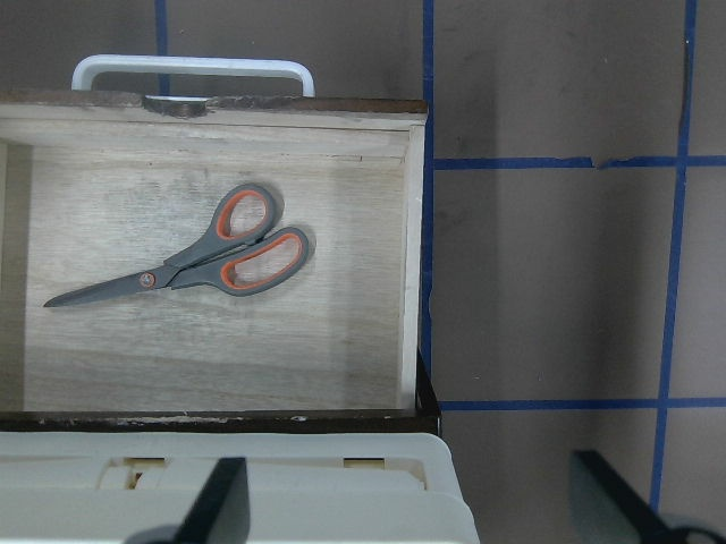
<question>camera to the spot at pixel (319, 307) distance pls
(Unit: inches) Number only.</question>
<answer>15.2</answer>
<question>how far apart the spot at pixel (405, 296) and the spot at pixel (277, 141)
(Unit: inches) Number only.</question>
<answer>5.4</answer>
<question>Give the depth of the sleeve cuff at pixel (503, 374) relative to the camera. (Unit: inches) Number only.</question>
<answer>not in this picture</answer>
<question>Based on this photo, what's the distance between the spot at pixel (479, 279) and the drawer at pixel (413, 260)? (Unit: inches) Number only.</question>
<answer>6.9</answer>
